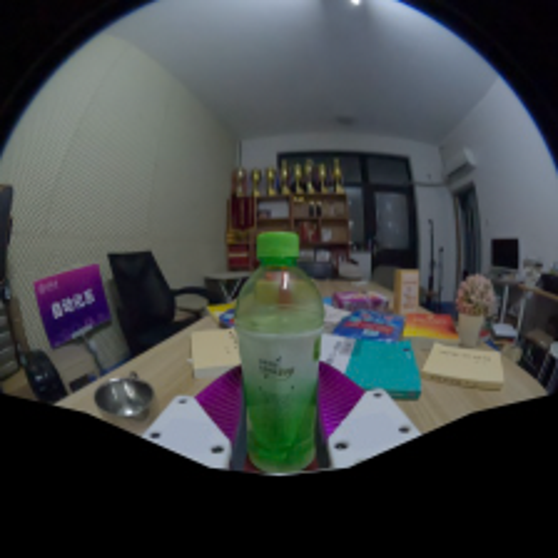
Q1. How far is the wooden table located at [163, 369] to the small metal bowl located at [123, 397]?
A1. 0.16 m

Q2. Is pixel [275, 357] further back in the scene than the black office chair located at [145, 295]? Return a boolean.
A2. False

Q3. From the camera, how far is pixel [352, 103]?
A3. 2.03 m

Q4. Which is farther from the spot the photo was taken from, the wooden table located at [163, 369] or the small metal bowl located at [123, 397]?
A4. The wooden table

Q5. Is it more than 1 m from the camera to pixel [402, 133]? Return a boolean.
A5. True

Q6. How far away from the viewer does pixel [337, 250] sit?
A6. 2.99 m

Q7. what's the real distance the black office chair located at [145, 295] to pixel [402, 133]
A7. 4.03 m

